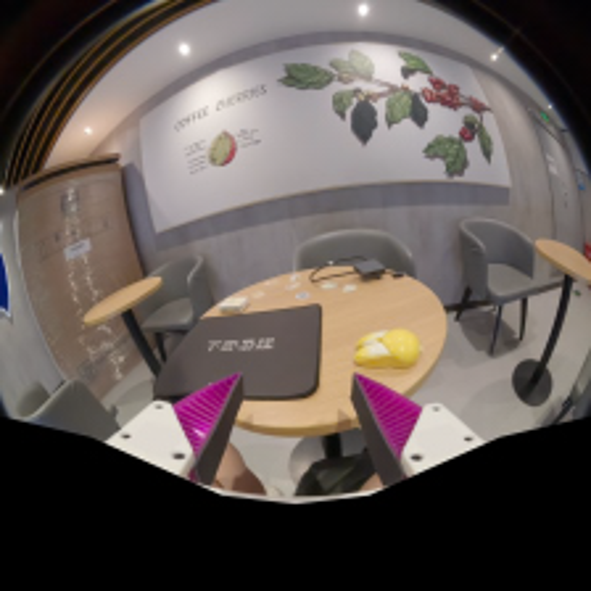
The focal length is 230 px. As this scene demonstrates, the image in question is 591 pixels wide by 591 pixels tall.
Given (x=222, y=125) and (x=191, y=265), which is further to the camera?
(x=191, y=265)

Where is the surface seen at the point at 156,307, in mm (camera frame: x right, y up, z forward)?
(-1170, -107, 1693)

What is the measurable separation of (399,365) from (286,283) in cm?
43.9

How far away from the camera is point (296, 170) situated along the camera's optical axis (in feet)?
4.366

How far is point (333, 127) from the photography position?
1.152 metres

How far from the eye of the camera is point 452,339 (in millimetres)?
1372

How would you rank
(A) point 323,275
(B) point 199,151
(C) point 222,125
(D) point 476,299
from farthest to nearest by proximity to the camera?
1. (D) point 476,299
2. (B) point 199,151
3. (C) point 222,125
4. (A) point 323,275

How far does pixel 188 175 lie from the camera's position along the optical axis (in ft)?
4.650

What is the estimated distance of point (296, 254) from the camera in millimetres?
1187

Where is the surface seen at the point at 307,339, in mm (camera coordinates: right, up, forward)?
(19, -75, 385)

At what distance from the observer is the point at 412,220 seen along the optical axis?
1386mm

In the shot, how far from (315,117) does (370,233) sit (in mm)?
834

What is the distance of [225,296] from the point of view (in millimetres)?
1911

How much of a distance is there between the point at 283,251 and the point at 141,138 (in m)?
1.663

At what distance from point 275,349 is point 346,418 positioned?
0.176 metres

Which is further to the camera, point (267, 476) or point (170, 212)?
point (170, 212)

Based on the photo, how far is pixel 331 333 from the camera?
0.396 meters

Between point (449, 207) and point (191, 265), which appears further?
point (191, 265)

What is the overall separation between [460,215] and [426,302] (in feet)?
4.603

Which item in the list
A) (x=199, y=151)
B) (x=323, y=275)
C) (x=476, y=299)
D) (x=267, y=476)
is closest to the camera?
(x=323, y=275)

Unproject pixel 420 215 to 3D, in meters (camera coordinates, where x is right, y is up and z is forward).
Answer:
(0.861, 0.549, 1.358)

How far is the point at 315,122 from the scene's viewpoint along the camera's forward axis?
1.151 metres

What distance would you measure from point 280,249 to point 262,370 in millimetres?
1380
